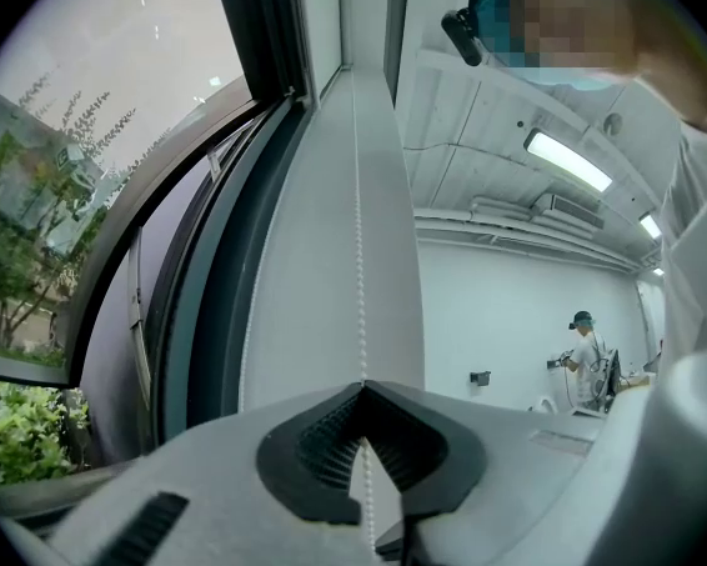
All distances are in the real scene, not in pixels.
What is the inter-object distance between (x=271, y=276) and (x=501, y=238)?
240.6 cm

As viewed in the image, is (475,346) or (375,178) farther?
(475,346)

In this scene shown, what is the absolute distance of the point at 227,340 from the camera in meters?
0.19

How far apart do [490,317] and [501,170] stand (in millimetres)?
1443

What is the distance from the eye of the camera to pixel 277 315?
230 millimetres

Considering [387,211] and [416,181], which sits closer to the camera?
[387,211]

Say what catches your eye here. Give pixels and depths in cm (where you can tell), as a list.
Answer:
- bead chain [360,263]
- pale wall [326,228]: 27.6 cm

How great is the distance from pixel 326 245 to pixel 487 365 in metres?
2.00

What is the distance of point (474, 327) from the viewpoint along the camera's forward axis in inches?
64.56

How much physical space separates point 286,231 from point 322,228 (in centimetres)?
5.6

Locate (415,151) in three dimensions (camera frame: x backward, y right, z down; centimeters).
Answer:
(-136.1, 50.8, -109.6)

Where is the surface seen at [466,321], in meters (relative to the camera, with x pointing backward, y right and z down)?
(-1.666, 1.115, 0.372)

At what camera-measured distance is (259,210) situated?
9.90 inches

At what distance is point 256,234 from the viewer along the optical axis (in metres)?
0.24

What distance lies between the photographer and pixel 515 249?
184.3 centimetres

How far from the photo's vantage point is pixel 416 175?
159.0 centimetres

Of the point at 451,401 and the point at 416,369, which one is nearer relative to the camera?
the point at 451,401

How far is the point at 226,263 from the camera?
0.22 metres
